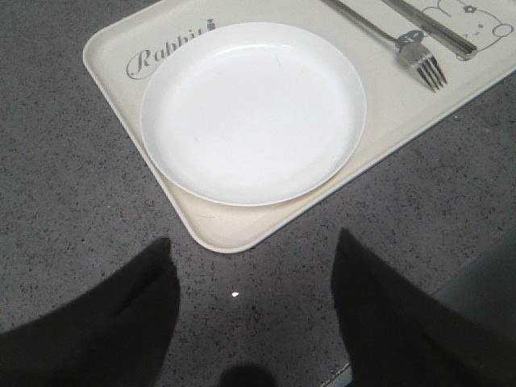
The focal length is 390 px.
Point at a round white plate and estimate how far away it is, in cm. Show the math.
Pixel: (253, 110)
Edges: (141, 114), (364, 114)
Size in the image = 364 − 141 = 223 px
Actual size ≈ 18.0 cm
Distance from the camera = focal length × actual size ÷ size in the image = 390 × 18.0 ÷ 223 = 31.5 cm
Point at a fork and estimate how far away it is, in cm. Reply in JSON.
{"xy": [413, 52], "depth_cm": 34.4}
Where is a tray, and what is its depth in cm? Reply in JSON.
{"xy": [122, 56], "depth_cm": 38.2}
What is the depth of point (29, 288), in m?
0.28
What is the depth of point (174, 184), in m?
0.31
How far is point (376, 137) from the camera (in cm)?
32.0
